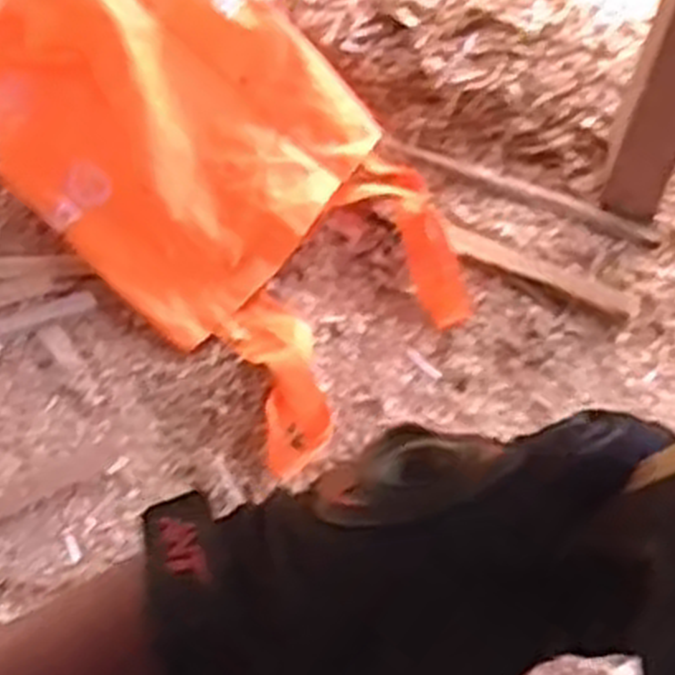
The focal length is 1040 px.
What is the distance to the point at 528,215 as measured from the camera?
98.6cm

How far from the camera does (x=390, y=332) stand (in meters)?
0.935

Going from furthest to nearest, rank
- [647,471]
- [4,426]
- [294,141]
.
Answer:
[294,141], [4,426], [647,471]

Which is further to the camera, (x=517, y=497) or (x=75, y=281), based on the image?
(x=75, y=281)

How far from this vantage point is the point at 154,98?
887 millimetres

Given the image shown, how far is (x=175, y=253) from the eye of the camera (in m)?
0.910

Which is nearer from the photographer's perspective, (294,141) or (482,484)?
(482,484)

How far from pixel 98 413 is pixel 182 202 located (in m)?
0.197

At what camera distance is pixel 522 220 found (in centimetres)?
98.4

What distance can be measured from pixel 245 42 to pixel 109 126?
145 millimetres

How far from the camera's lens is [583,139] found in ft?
3.254

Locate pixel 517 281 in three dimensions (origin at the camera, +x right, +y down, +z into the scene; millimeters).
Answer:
(164, -51, 958)

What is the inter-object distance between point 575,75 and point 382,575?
80.5 cm

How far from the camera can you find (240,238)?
0.924 metres

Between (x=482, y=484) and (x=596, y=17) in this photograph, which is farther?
(x=596, y=17)

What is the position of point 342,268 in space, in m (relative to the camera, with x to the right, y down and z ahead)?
(0.004, -0.065, 0.974)

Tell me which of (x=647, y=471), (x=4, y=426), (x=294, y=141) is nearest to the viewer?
(x=647, y=471)

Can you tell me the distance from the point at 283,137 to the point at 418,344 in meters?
0.222

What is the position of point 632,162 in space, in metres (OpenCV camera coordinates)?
(0.252, -0.149, 0.907)

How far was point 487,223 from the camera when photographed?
3.216 feet

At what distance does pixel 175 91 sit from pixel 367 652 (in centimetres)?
69.3

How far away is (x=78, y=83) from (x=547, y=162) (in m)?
0.436

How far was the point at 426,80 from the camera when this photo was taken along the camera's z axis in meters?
0.999
